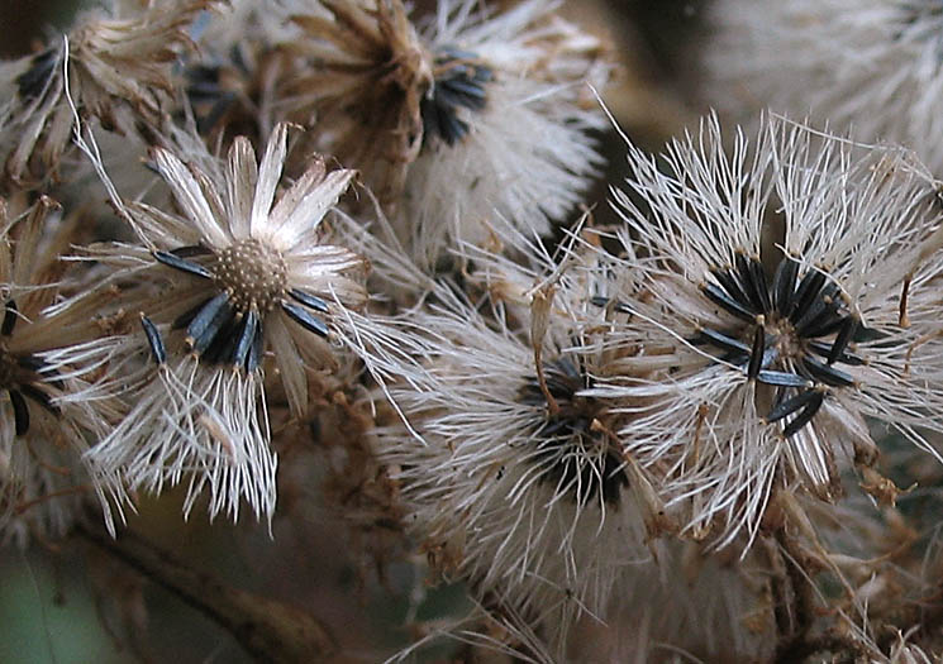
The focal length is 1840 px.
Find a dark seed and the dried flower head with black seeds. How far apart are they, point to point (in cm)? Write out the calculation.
Dark seed: pixel (782, 378), depth: about 9.1 cm
Dried flower head with black seeds: pixel (518, 462), depth: about 9.7 cm
Offset across the image: about 1.4 cm
Depth offset = 9.7 - 9.1 = 0.6 cm
Total distance = sqrt(offset across the image^2 + depth offset^2) = sqrt(1.4^2 + 0.6^2) = 1.5 cm
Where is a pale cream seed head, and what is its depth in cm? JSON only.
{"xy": [252, 275], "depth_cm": 9.0}
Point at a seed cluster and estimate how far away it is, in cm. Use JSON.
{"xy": [785, 334], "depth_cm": 9.2}
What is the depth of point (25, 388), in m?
0.093
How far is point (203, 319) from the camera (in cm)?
9.0
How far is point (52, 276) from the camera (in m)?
0.096
